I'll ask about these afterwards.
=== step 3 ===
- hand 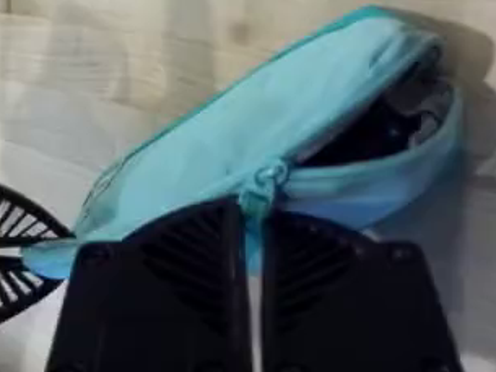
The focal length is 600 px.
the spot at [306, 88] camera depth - 9 in.
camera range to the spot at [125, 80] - 14 in.
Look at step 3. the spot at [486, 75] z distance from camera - 9 in.
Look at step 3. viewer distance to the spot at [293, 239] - 6 in.
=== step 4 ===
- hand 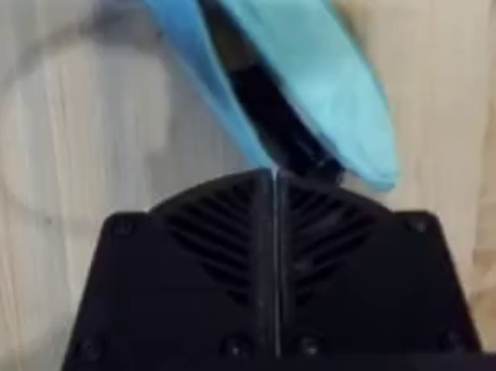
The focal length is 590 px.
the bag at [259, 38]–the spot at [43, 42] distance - 6 in.
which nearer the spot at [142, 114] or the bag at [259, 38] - The bag at [259, 38].
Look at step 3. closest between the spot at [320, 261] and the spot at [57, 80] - The spot at [320, 261].
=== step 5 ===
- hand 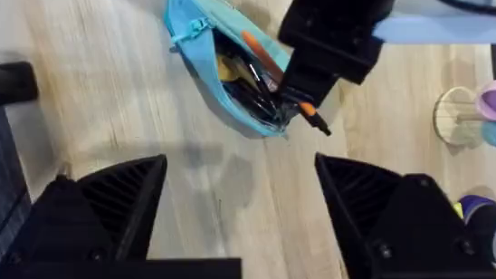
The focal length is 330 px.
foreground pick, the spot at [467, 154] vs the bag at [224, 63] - The bag at [224, 63].
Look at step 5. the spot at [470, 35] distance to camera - 8 in.
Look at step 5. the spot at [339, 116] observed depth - 21 in.
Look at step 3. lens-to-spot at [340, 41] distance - 9 in.
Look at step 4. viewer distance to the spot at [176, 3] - 10 in.
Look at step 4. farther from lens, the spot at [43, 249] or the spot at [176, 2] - The spot at [43, 249].
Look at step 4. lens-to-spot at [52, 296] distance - 16 in.
